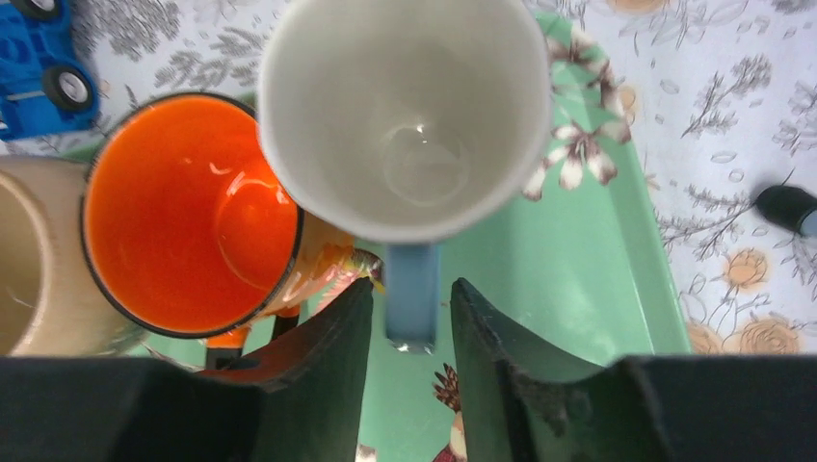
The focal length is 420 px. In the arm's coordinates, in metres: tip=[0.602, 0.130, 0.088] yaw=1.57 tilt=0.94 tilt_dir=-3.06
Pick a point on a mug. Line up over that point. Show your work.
Mug: at (350, 67)
Going straight down, the gripper lands at: (410, 286)
Gap right in the picture ≈ -0.011 m
Gap up in the picture ≈ 0.063 m
Picture right, in the arm's axes = (cos(yaw), sin(yaw)) = (cos(1.57), sin(1.57)) = (0.001, 1.000)
Picture up, in the arm's axes = (-sin(yaw), cos(yaw)) = (-1.000, 0.001)
Move = gap right × picture right + gap up × picture up = -0.011 × (0.001, 1.000) + 0.063 × (-1.000, 0.001) = (-0.063, -0.011) m
New position = tip + move = (0.602, 0.130) + (-0.063, -0.011) = (0.539, 0.119) m
Distance to move = √((-0.063)² + (-0.011)²) = 0.064 m
Lined up before the move (within 0.02 m)? 0.064 ≥ 0.02, so no
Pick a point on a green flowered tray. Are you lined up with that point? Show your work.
Green flowered tray: at (563, 259)
Going straight down, the gripper lands at: (410, 286)
Gap right in the picture ≈ 0.070 m
Gap up in the picture ≈ 0.009 m
Picture right, in the arm's axes = (cos(yaw), sin(yaw)) = (cos(1.57), sin(1.57)) = (0.001, 1.000)
Picture up, in the arm's axes = (-sin(yaw), cos(yaw)) = (-1.000, 0.001)
Move = gap right × picture right + gap up × picture up = 0.070 × (0.001, 1.000) + 0.009 × (-1.000, 0.001) = (-0.009, 0.070) m
New position = tip + move = (0.602, 0.130) + (-0.009, 0.070) = (0.593, 0.200) m
Distance to move = √((-0.009)² + 0.070²) = 0.071 m
Lined up (within 0.02 m)? 0.071 ≥ 0.02, so no
